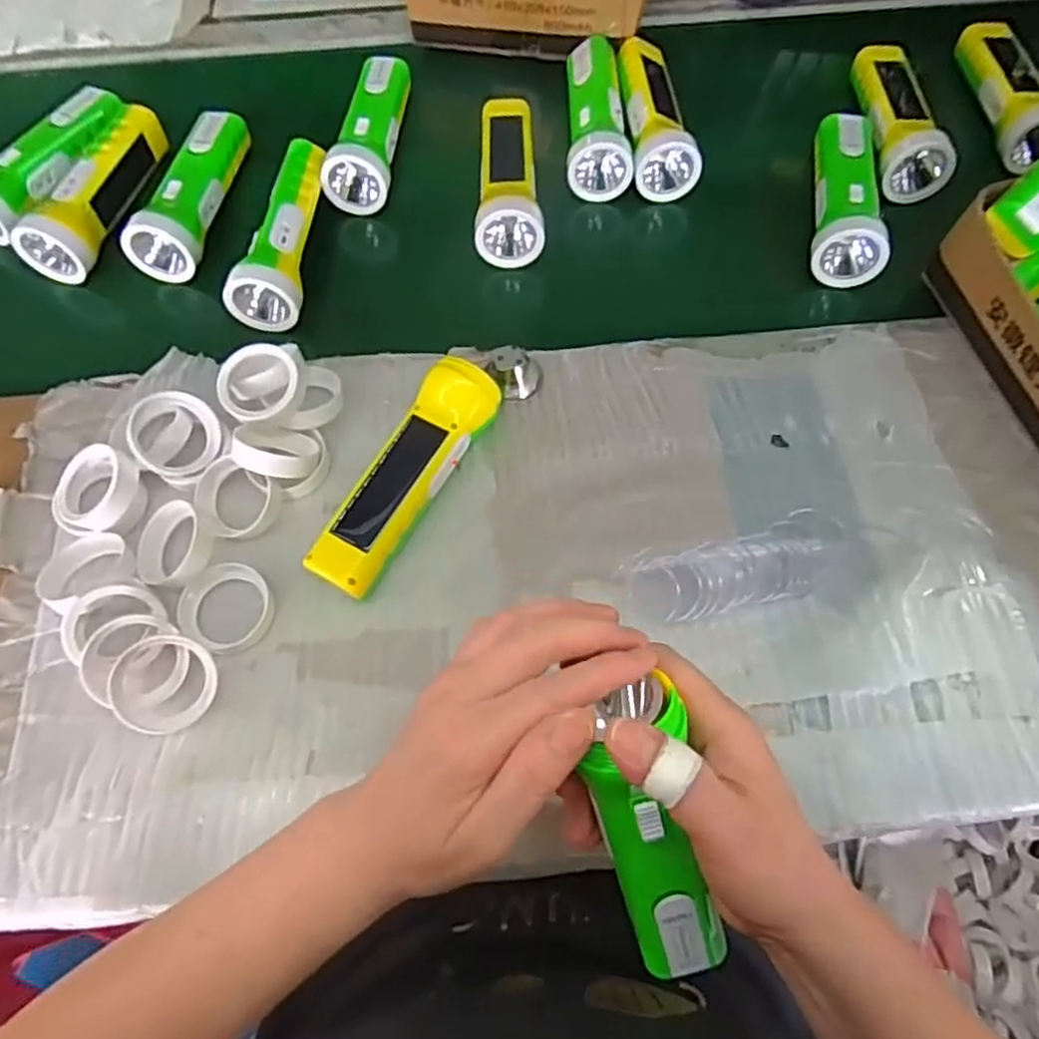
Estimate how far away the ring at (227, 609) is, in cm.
42.4
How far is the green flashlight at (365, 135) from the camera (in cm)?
57.3
